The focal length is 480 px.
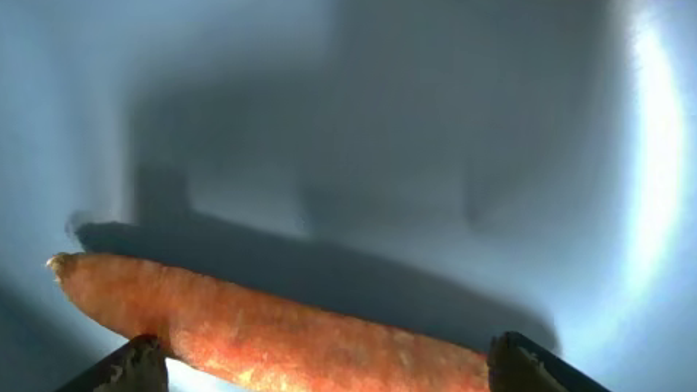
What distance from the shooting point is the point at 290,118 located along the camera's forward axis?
0.348ft

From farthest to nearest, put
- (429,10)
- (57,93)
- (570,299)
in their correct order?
(570,299) → (429,10) → (57,93)

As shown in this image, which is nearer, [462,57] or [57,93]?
[57,93]

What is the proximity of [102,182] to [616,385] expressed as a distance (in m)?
0.136

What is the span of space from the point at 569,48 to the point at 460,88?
2.6 cm

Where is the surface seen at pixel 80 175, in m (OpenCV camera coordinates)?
(-0.054, -0.004, 0.092)

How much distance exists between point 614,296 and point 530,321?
2.2 cm

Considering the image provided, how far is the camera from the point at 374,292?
0.121 meters

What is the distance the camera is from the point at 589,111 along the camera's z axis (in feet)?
0.379

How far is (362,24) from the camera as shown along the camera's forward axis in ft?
0.346

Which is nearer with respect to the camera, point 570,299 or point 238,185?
point 238,185

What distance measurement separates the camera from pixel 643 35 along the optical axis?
0.110 meters

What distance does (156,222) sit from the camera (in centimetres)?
10.2

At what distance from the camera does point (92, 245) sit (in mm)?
98

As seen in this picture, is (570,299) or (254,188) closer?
(254,188)

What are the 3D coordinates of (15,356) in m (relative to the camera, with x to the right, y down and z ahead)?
(-0.066, 0.032, 0.090)

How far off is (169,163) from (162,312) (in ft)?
0.103

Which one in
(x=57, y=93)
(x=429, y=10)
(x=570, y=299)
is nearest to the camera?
(x=57, y=93)

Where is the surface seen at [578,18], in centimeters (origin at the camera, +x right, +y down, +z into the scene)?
(5.2, -4.1, 11.0)

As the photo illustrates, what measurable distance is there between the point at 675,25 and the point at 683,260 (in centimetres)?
5.7

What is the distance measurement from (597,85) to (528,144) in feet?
0.067

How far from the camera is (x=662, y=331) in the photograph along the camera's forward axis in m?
0.125

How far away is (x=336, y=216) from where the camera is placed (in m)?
0.114
